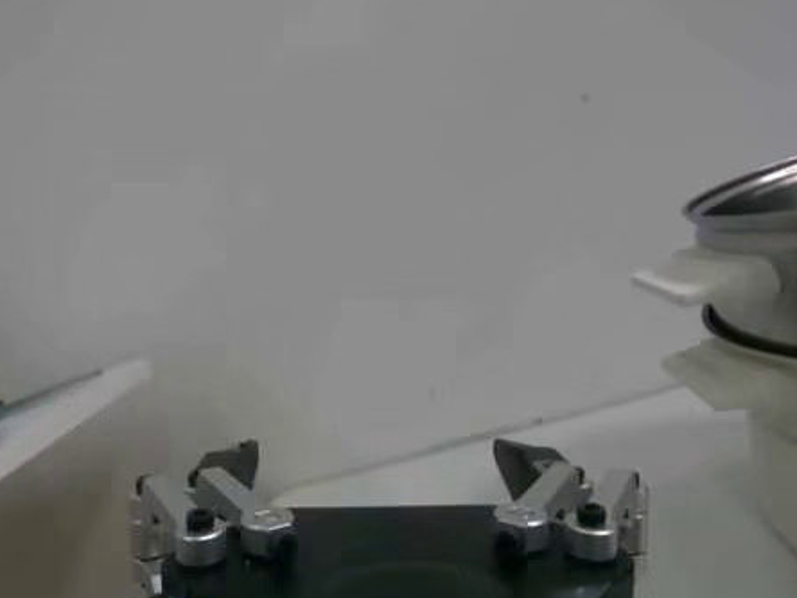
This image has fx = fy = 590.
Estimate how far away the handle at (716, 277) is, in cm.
30.3
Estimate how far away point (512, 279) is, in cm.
63.9
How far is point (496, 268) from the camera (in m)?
0.639
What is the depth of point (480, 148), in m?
0.619
